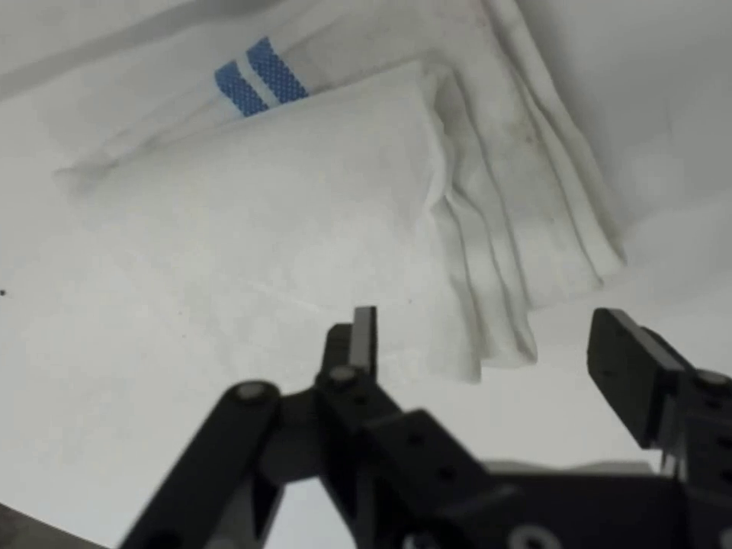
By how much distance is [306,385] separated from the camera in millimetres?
275

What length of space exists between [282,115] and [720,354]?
0.718 ft

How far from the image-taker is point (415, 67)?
190mm

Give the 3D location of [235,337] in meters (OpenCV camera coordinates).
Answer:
(-0.063, 0.031, 0.275)

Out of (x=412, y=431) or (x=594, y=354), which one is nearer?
(x=412, y=431)

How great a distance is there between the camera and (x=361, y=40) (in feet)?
0.62

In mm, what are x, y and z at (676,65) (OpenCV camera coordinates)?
(103, -70, 183)

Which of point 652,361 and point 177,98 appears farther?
point 177,98

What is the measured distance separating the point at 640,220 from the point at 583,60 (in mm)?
69

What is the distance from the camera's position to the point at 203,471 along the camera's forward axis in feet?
0.30

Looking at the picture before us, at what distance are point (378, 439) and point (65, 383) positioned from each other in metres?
0.27

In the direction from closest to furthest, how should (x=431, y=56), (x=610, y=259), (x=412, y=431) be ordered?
(x=412, y=431) < (x=431, y=56) < (x=610, y=259)

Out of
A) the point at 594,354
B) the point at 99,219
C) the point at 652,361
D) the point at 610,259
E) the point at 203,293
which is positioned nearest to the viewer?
the point at 652,361

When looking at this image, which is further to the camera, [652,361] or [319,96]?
[319,96]

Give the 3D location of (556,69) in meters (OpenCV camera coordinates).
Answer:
(0.065, -0.069, 0.188)

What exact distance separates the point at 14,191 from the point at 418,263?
0.18 meters

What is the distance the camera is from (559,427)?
29.1 cm

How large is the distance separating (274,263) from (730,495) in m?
0.19

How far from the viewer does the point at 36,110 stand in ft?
0.74

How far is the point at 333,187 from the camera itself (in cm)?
22.1

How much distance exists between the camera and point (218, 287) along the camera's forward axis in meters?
0.26

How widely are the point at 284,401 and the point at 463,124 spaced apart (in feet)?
0.41

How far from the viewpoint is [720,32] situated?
0.18m
